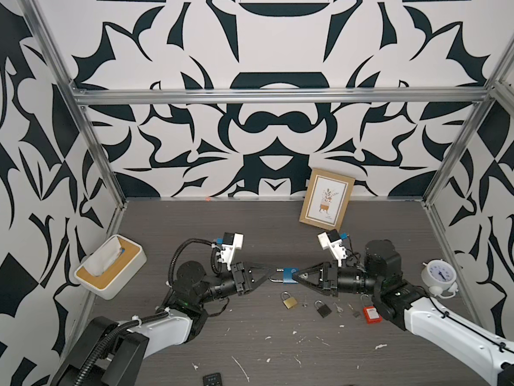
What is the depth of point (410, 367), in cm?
86.5
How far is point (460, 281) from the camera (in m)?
1.075
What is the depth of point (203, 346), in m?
0.887
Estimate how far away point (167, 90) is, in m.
0.956
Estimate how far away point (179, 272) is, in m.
0.661
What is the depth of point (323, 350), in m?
0.886
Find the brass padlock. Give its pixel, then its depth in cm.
(290, 302), 97.5 cm
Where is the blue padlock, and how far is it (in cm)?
(290, 275), 74.8 cm
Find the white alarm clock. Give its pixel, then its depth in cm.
(440, 276), 100.1 cm
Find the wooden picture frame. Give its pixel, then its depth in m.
(327, 197), 1.117 m
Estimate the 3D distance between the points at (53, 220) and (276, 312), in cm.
66.9
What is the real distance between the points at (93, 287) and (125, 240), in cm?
17.3
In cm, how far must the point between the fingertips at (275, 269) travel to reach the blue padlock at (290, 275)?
3.9
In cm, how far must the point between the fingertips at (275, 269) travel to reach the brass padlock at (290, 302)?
25.3
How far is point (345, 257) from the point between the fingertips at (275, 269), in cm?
16.1
